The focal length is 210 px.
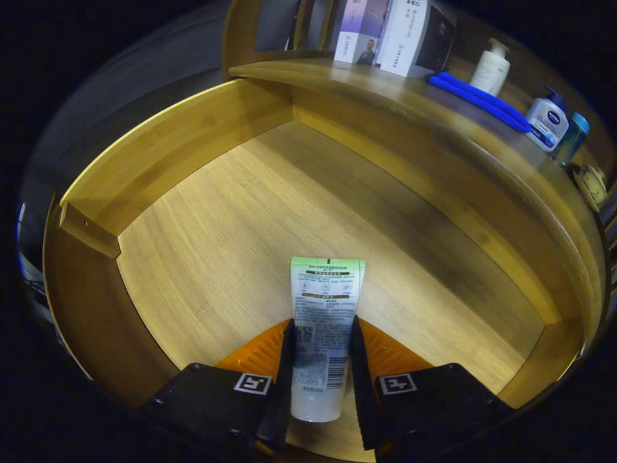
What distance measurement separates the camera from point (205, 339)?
130 mm

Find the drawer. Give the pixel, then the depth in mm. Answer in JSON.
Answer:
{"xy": [182, 148], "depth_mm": 180}

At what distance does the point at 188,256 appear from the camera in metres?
0.165

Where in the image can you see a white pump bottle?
[490,67]

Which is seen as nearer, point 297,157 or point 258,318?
point 258,318

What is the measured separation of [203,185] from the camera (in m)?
0.205

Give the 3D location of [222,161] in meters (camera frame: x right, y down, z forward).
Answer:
(-0.104, -0.096, 0.224)

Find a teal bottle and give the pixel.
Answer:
(573, 135)

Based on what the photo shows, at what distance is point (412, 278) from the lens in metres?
0.154

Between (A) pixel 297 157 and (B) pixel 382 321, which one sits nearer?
(B) pixel 382 321

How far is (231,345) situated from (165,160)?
0.211 metres

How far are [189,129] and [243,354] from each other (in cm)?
22.8

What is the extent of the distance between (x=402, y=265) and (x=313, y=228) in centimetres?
8.4

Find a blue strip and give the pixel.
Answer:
(480, 99)

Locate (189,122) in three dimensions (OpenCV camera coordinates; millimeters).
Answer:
(-124, -128, 162)

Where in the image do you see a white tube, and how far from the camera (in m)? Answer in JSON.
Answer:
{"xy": [322, 322], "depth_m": 0.125}

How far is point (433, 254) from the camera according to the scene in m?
0.164

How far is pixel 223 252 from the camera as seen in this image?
0.168 m

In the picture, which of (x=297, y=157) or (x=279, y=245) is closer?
(x=279, y=245)

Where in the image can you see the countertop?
(361, 80)

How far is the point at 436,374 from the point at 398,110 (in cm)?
14.2

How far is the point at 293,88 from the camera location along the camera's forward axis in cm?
20.5

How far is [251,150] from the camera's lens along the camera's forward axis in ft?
0.764
